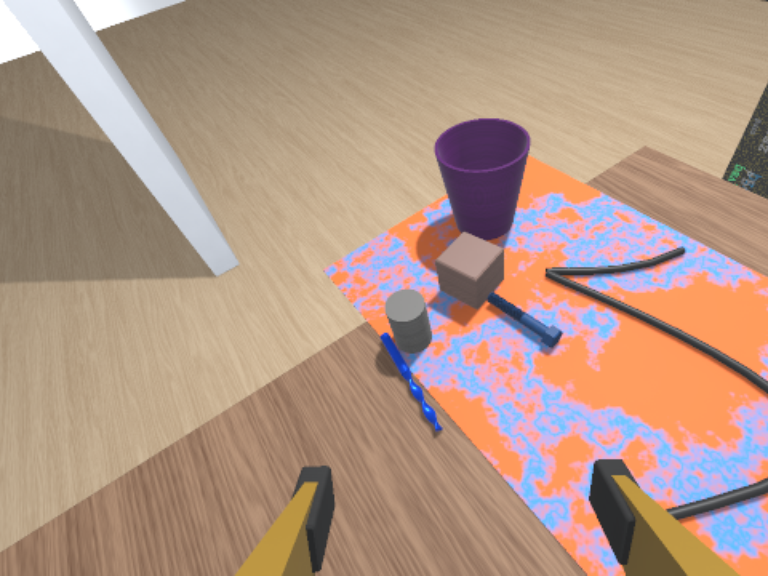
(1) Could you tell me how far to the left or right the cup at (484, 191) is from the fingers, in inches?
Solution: Approximately 1.8 inches to the right.
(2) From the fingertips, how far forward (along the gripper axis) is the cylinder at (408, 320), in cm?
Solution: Looks like 19.9 centimeters.
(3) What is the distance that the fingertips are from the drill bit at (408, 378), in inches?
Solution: Distance is 8.5 inches.
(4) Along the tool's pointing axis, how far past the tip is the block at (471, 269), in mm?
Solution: The block at (471, 269): 238 millimeters.
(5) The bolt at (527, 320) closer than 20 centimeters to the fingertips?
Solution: nope
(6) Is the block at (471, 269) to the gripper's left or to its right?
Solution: Hmm, right.
